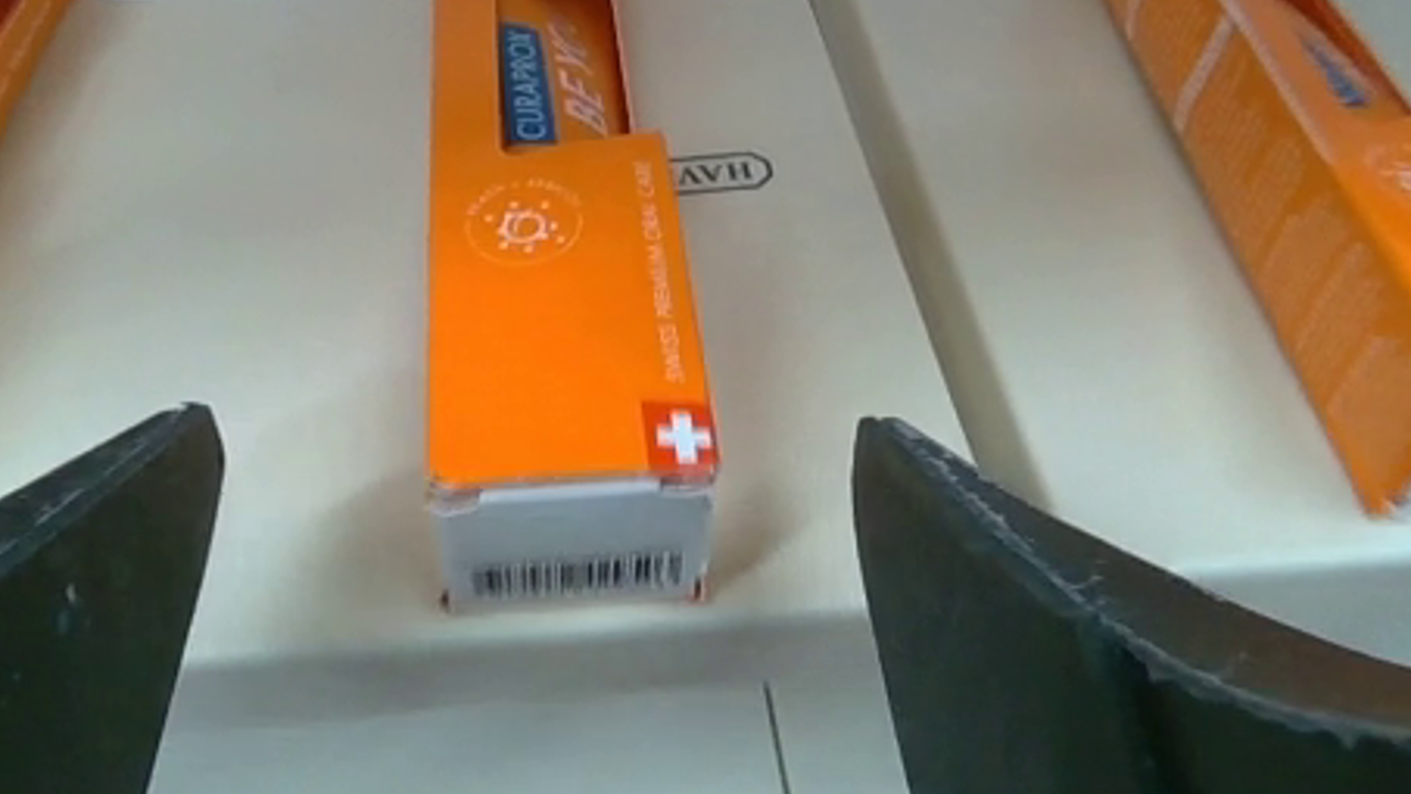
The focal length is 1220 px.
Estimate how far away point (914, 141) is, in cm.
23.4
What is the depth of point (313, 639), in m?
0.16
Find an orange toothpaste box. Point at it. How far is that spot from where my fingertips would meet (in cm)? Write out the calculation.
Where the fingertips would meet: pixel (531, 450), depth: about 14.8 cm
Orange toothpaste box: pixel (568, 397), depth: about 15.0 cm
Ahead = object depth - fingertip depth = 15.0 - 14.8 = 0.2 cm
Right of the fingertips: about 0.4 cm
Down from the fingertips: about -0.6 cm
Total distance = sqrt(ahead^2 + right^2 + down^2) = sqrt(0.2^2 + 0.4^2 + (-0.6)^2) = 0.7 cm
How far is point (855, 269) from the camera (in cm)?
21.0
